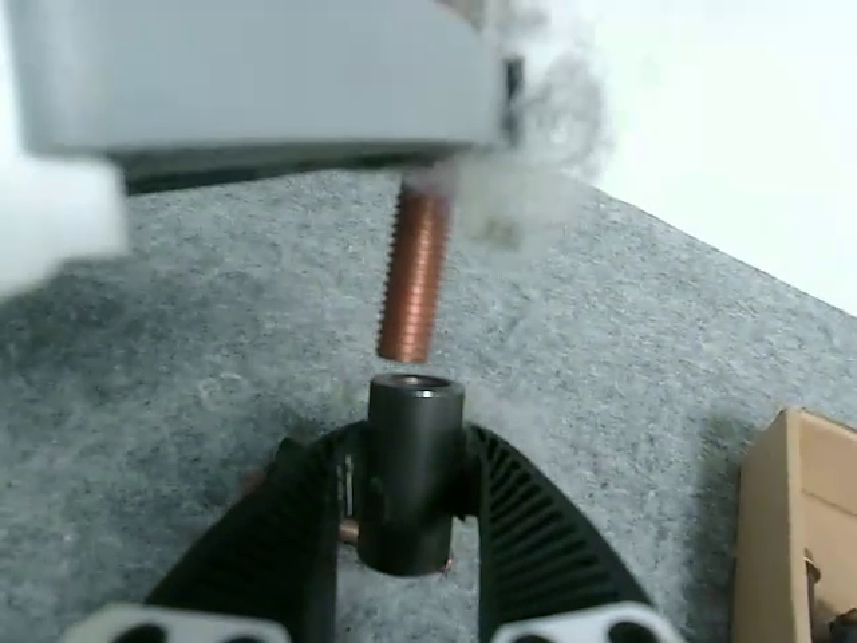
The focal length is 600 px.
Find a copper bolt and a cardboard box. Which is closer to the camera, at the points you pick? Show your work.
Copper bolt: pixel (421, 231), depth ≈ 9.6 cm
Cardboard box: pixel (798, 469), depth ≈ 22.9 cm
Comparison: 9.6 < 22.9
Answer: copper bolt
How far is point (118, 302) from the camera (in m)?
0.255
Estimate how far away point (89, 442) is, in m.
0.207
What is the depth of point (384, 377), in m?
0.128
